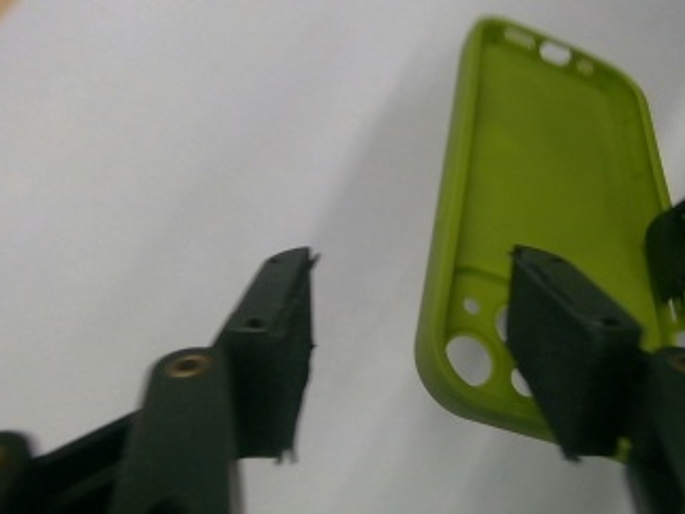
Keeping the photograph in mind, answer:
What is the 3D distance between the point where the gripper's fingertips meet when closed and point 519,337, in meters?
0.03

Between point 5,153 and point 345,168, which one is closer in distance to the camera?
point 345,168

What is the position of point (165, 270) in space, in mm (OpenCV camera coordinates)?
(-89, 7, 240)

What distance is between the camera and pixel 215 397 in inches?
2.46

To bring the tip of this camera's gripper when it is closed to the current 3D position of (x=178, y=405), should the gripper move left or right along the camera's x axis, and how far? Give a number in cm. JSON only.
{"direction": "left", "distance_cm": 3.6}

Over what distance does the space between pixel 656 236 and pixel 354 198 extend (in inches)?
5.25

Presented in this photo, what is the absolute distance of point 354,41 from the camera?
257 mm

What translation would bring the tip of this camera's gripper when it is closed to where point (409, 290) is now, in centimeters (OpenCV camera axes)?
(1.6, 0.8, 10.0)

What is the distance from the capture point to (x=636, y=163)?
0.17m

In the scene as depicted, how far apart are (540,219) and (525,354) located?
6.4cm

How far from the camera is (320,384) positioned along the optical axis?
0.21 m

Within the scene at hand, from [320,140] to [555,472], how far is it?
187mm

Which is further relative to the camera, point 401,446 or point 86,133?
point 86,133

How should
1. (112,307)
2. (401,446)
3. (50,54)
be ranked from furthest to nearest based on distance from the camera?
(50,54) > (112,307) > (401,446)

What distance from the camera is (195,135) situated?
0.26m

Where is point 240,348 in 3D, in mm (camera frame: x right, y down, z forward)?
(-16, 14, 73)

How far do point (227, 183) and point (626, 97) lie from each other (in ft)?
0.62

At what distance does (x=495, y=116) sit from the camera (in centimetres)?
16.3

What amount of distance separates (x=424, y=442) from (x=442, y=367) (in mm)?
102

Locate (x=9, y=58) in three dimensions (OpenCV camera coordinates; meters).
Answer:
(-0.210, -0.125, 0.302)

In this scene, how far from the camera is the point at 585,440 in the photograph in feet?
0.24

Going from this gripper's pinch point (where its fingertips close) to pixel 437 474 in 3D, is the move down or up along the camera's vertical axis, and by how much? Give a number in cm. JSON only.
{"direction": "down", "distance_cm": 8.3}

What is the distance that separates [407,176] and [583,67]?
88 mm

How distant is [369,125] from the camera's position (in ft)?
0.79

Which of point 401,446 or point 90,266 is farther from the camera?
point 90,266

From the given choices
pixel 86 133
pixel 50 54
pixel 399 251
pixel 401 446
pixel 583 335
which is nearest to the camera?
pixel 583 335

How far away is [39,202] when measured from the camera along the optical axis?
0.876 feet
